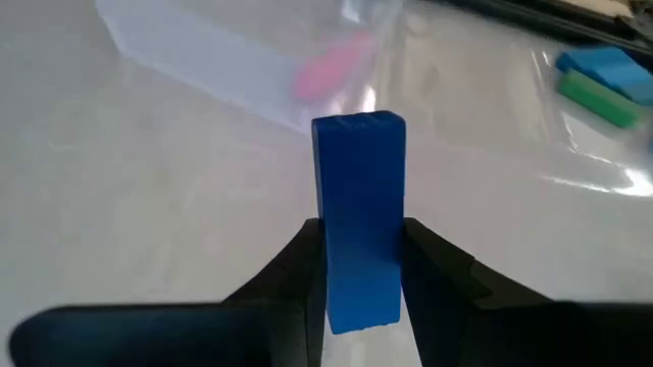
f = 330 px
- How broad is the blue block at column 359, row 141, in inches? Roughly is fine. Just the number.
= 1
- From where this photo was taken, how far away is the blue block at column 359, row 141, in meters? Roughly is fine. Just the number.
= 0.09
